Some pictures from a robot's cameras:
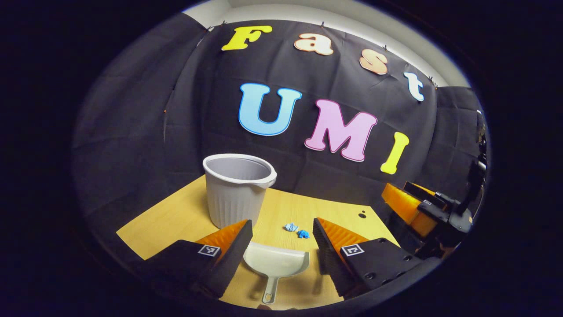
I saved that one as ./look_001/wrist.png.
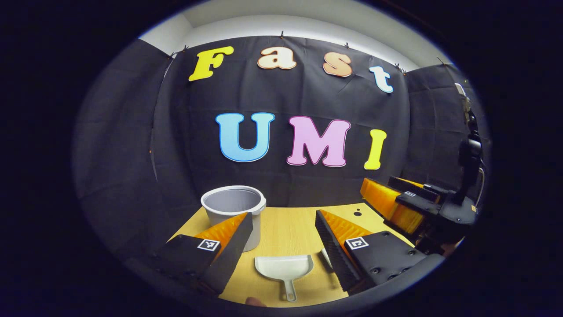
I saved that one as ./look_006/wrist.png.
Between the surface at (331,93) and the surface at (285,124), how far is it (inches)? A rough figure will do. Roughly 10 inches
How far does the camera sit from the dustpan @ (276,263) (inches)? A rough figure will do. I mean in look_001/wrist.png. Roughly 11 inches
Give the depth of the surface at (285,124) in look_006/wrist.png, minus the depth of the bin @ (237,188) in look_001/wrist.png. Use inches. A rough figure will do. 9 inches
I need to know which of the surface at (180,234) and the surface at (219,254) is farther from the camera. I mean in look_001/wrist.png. The surface at (180,234)
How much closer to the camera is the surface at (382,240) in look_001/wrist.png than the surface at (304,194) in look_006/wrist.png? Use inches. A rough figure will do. 21 inches
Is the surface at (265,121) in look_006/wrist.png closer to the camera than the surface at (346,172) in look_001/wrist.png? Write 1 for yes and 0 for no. 1
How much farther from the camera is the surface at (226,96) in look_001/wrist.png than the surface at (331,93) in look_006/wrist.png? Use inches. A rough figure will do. 3 inches
